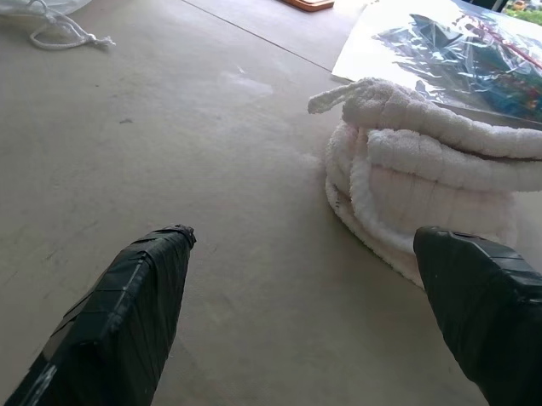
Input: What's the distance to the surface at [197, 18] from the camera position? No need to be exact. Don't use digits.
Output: Fourteen inches.
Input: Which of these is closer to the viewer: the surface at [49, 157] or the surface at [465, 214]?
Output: The surface at [465, 214].
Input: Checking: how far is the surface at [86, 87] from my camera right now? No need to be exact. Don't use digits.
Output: Nine inches.
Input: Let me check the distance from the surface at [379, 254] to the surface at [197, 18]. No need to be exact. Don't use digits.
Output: Thirteen inches.
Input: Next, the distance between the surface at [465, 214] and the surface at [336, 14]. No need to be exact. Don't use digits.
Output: Sixteen inches.
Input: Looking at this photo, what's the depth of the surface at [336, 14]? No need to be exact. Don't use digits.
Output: Eighteen inches.
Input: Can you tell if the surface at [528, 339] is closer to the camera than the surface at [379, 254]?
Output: Yes.
